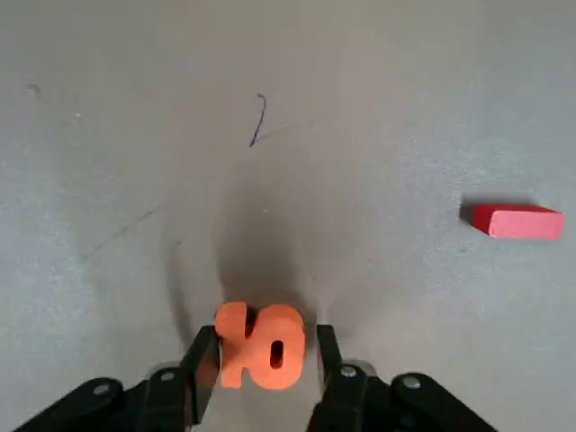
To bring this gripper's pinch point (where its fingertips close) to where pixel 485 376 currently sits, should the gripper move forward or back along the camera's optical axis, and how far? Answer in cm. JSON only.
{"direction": "forward", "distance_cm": 2.1}

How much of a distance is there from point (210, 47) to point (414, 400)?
0.455 feet

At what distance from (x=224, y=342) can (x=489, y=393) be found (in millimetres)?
140

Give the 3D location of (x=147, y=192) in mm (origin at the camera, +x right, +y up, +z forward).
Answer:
(-60, 11, 147)

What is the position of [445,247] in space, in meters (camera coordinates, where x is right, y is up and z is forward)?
(0.072, -0.013, 0.159)

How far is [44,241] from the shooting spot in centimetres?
15.1

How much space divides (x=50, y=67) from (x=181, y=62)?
5.0 centimetres

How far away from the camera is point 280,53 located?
0.14m

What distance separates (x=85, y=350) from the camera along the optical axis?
0.539ft

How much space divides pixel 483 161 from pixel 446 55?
47mm

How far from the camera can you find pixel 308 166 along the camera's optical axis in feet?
0.48

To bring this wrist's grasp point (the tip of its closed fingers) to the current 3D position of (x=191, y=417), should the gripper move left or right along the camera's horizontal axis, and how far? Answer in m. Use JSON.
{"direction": "left", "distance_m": 0.023}

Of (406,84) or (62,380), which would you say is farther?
(62,380)

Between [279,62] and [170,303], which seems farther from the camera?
[170,303]

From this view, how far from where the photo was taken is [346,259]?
0.518 ft

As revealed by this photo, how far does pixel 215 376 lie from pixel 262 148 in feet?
0.31

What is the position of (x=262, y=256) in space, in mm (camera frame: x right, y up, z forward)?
(-12, -17, 156)

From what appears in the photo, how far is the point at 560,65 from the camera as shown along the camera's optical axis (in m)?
0.14

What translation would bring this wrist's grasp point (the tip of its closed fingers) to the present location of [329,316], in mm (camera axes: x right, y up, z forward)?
(28, 8, 9)

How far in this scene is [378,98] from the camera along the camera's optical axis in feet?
0.47

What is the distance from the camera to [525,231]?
14.5 cm

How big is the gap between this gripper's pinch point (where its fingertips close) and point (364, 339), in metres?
0.05

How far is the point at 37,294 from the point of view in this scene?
157 millimetres
